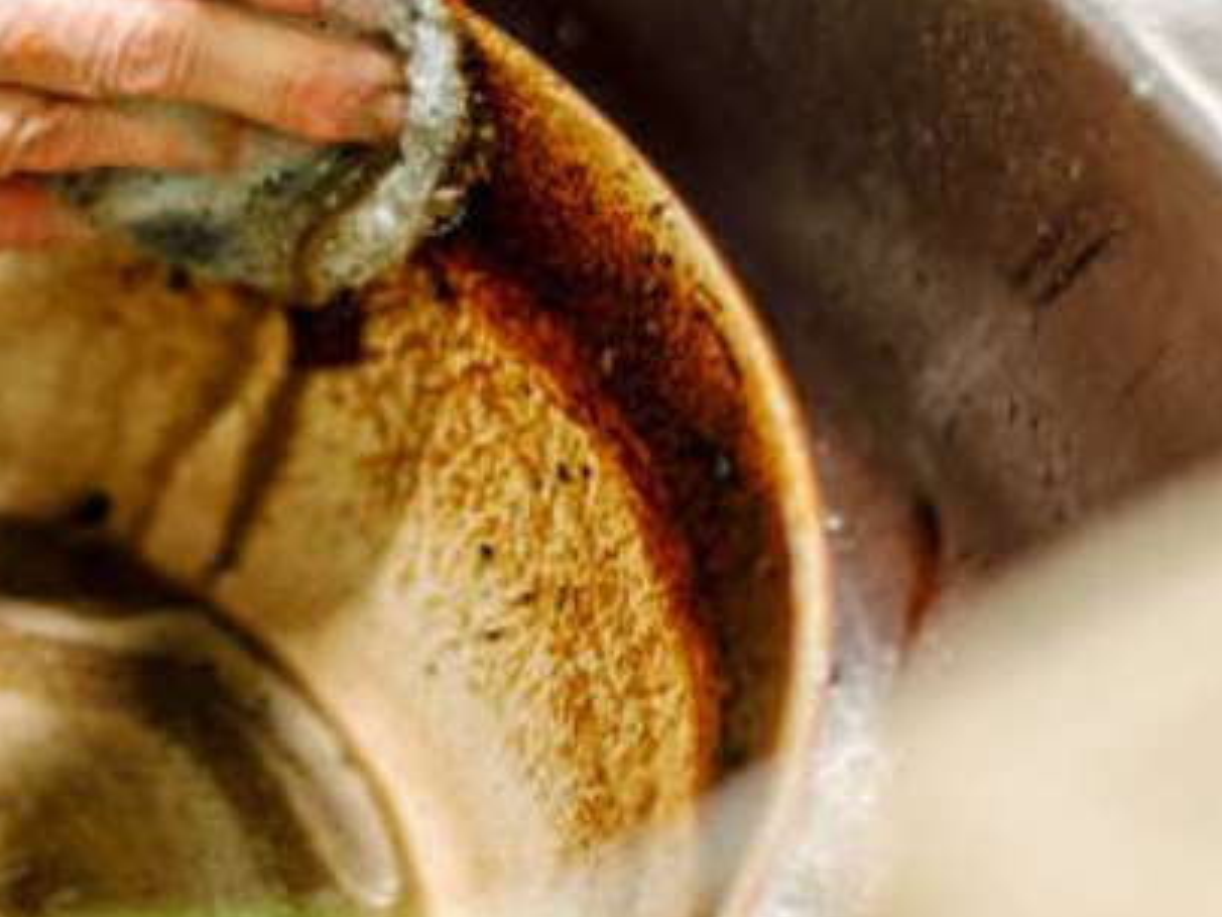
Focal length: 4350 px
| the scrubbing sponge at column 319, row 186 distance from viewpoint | 85.0 cm |
